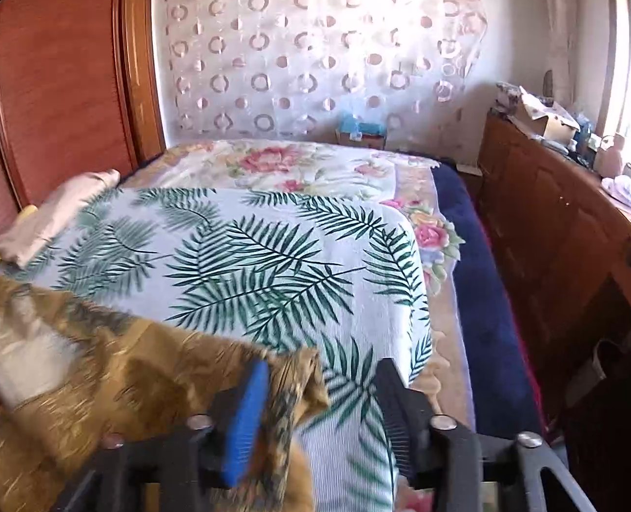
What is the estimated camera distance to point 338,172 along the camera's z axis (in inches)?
43.53

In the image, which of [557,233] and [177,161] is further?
[177,161]

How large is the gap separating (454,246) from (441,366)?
38.3cm

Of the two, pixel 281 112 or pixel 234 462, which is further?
pixel 281 112

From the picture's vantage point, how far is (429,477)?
0.193 feet

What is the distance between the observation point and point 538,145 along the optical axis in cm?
108.8

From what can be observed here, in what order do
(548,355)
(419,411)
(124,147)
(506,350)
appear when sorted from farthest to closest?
(124,147)
(548,355)
(506,350)
(419,411)

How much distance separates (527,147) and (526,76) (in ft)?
2.626

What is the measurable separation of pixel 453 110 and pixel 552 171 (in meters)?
0.928

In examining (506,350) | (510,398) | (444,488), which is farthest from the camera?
(506,350)

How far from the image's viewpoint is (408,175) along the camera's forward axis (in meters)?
1.119

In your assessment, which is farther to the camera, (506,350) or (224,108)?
(224,108)

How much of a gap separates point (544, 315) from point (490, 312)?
742mm

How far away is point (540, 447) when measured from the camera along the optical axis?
0.174 ft

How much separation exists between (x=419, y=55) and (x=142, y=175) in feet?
5.582

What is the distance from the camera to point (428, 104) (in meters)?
1.710

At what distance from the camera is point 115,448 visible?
0.188ft

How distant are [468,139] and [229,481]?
7.242ft

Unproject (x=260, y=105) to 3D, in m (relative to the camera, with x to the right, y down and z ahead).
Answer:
(-0.382, -1.061, 1.908)

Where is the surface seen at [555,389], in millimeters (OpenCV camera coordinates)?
(914, 474, 796)

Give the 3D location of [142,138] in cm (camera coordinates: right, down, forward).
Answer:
(-88.5, -62.9, 129.8)

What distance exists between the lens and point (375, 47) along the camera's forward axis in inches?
61.75

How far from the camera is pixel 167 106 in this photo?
1965 mm
